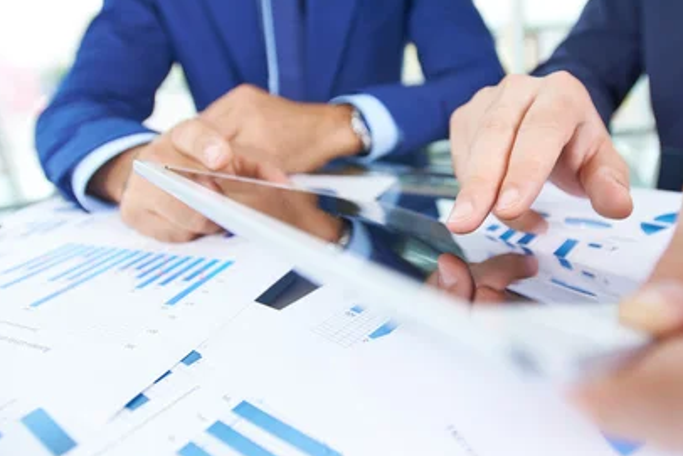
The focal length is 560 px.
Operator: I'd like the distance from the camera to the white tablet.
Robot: ~207 mm.
